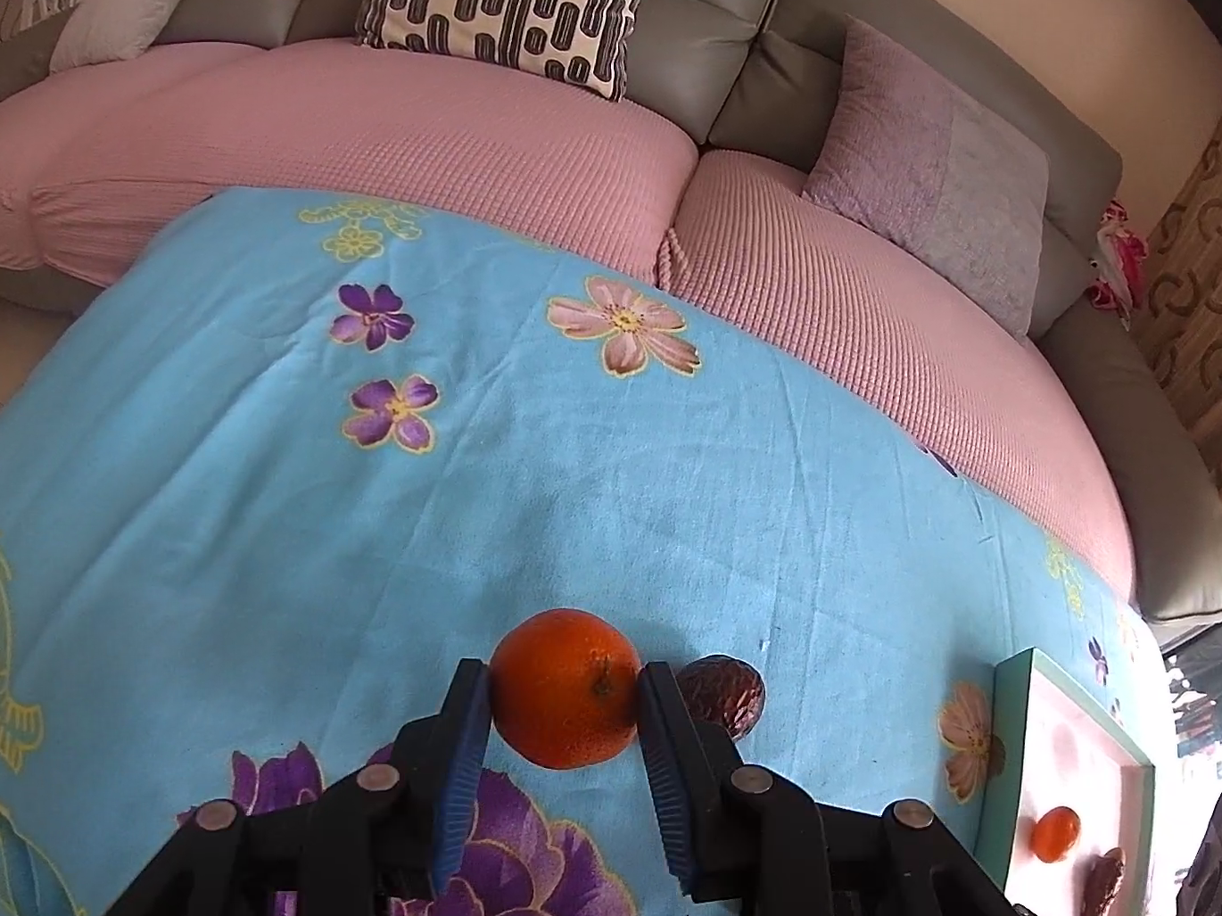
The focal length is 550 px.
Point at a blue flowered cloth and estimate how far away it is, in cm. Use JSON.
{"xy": [336, 440], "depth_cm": 20.7}
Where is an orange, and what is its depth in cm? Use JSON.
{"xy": [565, 669], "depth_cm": 11.3}
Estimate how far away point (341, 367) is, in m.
0.223
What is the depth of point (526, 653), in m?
0.116
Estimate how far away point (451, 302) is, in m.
0.259
